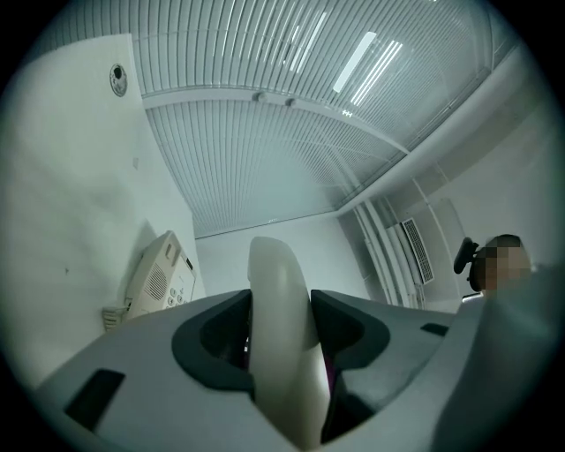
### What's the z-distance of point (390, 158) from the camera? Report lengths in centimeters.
Estimated at 93.6 centimeters.

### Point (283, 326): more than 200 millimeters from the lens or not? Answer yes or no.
No.

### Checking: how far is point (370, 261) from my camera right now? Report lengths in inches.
That's 78.5 inches.

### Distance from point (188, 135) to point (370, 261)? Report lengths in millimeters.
Best guess: 2587 millimeters.

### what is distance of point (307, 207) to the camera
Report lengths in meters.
The depth is 1.349 meters.

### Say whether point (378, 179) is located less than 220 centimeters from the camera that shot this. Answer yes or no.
Yes.

